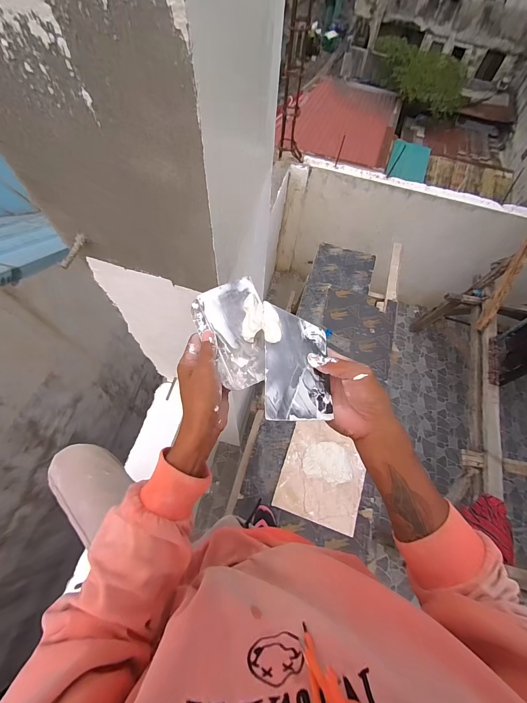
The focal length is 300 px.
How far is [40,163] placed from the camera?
1.286ft

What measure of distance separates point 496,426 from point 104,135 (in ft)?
7.19

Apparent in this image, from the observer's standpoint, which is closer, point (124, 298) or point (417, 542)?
point (417, 542)

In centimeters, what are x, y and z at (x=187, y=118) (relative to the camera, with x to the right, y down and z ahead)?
(-7.8, -23.8, 30.1)

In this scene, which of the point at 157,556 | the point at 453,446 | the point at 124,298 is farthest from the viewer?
the point at 453,446

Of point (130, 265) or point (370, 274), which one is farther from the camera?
point (370, 274)

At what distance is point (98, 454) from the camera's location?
1.950ft

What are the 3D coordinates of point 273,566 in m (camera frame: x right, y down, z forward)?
(0.013, 0.281, 0.386)

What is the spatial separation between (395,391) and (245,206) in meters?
2.33

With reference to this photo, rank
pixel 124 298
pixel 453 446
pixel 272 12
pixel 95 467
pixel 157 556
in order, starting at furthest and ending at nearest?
1. pixel 453 446
2. pixel 124 298
3. pixel 95 467
4. pixel 272 12
5. pixel 157 556

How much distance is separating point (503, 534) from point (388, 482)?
5.763ft

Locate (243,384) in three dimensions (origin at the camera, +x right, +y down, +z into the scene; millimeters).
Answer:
(-24, 42, 375)

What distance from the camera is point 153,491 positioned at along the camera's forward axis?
1.063ft

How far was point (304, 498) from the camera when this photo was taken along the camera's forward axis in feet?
4.28

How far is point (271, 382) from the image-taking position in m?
0.31

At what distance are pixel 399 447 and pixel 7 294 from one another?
2.26 metres

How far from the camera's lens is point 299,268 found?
270.9cm

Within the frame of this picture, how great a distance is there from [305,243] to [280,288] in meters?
0.51

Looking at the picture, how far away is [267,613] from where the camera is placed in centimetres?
30.4

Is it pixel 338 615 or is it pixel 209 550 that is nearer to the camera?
pixel 338 615

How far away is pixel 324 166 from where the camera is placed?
1.94 meters

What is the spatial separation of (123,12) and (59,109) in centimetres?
13.8

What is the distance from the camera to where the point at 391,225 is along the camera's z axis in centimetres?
219.2
